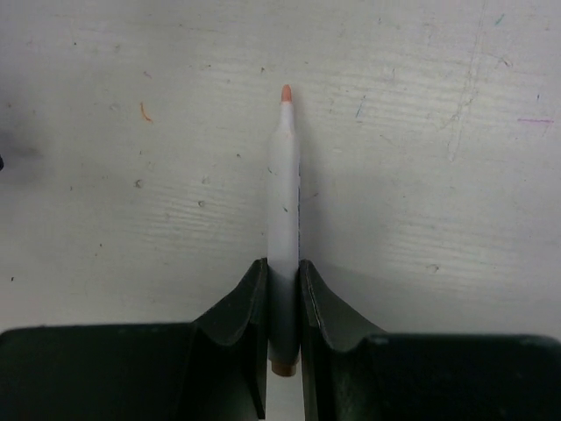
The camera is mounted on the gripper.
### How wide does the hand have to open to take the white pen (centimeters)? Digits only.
1.2

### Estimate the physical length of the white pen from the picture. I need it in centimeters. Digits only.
11.1

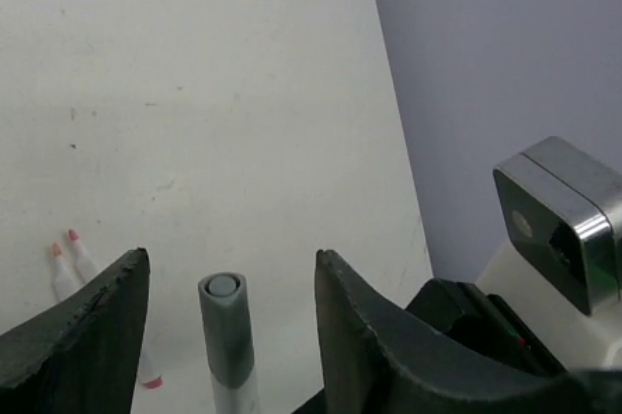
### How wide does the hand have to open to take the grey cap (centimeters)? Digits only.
1.2

